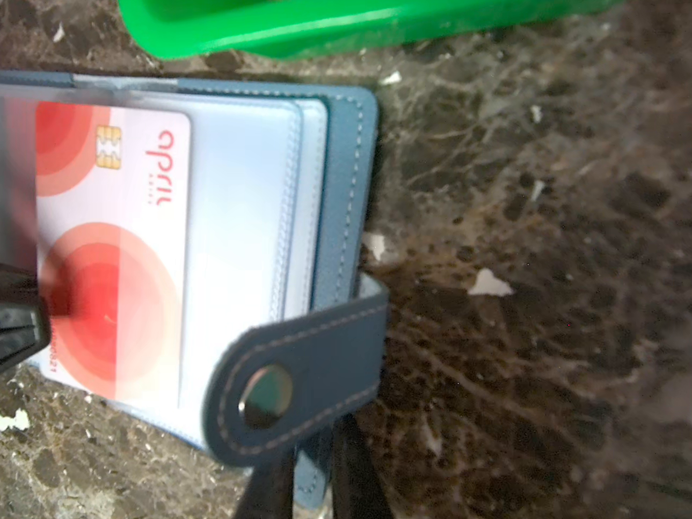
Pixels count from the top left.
Choose left or right: which side of the hand is the white credit card at (109, 239) on in the photo?
A. right
B. left
B.
To end up at the white credit card at (109, 239), does the green tray at (244, 25) have to move farther from the camera or closer to it?
A. farther
B. closer
A.
Should the robot shift its gripper right or left to close the space between the gripper and the green tray at (244, 25)?
A. left
B. right
A.
Choose down or up: on screen, which way is the white credit card at (109, 239) from the green tray at (244, 25)?
A. up
B. down
B.
